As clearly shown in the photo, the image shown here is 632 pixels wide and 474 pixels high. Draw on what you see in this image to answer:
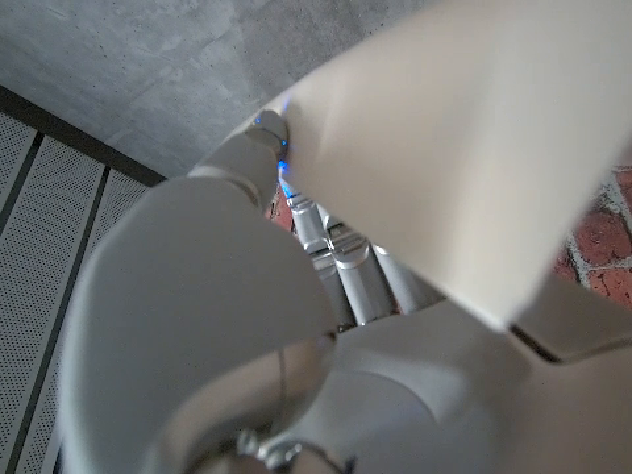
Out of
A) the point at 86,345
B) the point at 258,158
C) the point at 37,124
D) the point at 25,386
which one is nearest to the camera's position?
the point at 86,345

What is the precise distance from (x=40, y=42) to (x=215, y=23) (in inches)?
19.93

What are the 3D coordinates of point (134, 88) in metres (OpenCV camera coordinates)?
(-0.580, -0.441, 1.020)

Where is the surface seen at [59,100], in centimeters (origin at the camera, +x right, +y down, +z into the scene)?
(-84.7, -41.7, 107.1)

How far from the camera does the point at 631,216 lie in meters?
0.36

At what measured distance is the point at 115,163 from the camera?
4.104 feet

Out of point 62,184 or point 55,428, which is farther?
point 62,184

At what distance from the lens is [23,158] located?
3.339ft

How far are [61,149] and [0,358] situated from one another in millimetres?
633

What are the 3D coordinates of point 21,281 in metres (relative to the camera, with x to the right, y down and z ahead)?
(-0.859, 0.121, 0.943)

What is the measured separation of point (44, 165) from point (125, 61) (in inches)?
17.31

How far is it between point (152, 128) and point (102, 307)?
130.6 centimetres

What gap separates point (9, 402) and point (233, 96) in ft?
3.35

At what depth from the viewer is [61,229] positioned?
1.05 meters

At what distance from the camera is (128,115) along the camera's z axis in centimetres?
111.1

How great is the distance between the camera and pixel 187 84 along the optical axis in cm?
99.6

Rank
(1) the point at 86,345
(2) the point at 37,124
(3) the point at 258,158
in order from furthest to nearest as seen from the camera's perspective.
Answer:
1. (2) the point at 37,124
2. (3) the point at 258,158
3. (1) the point at 86,345

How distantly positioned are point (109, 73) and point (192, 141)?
30.5cm

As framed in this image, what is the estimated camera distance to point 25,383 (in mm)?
896

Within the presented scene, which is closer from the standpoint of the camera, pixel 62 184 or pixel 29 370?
pixel 29 370

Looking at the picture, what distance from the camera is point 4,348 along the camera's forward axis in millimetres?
883

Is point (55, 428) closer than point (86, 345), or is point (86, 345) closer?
point (86, 345)

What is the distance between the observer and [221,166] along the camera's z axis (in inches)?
3.33
